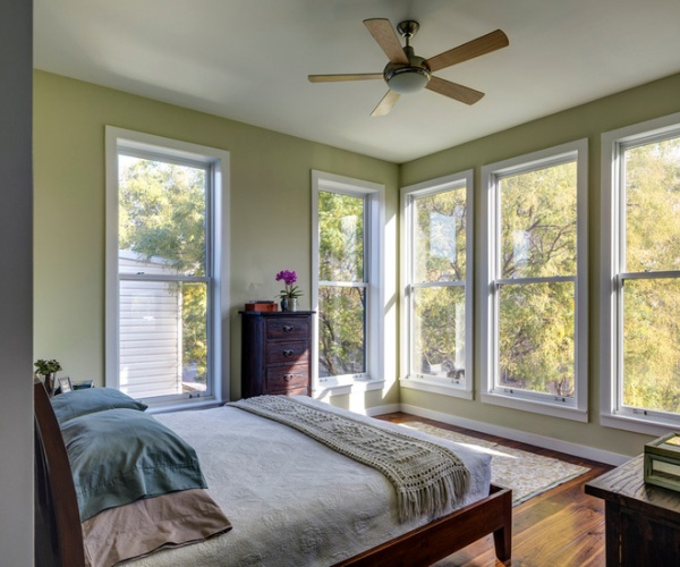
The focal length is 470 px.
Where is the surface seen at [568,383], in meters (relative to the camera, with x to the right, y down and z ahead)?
(1.90, 0.83, 3.87)

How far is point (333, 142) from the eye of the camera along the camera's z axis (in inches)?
183

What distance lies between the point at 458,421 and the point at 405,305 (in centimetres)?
136

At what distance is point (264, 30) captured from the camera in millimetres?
2684

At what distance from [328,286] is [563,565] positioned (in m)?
3.17

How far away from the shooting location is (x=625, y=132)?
3498mm

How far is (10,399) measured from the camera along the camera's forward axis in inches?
24.8

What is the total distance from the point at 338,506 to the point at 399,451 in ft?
1.56

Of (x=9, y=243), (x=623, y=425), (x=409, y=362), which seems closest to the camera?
(x=9, y=243)

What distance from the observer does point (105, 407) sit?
2.06 meters

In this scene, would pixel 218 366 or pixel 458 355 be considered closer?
pixel 218 366

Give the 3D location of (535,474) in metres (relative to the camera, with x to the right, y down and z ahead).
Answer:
(1.41, 1.37, 3.35)

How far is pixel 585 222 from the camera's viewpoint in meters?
3.73

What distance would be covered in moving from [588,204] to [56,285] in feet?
13.2

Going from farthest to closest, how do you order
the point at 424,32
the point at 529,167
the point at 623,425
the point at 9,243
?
the point at 529,167, the point at 623,425, the point at 424,32, the point at 9,243

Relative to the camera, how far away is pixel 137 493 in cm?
139

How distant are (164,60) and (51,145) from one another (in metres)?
0.99

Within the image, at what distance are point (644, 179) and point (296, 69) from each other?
8.80ft

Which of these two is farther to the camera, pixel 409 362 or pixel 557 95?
pixel 409 362

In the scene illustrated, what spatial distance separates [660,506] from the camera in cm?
125

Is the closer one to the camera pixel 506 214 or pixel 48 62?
pixel 48 62

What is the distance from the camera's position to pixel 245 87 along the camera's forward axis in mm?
3418

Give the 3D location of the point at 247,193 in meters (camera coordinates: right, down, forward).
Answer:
(-0.82, -0.80, 4.13)
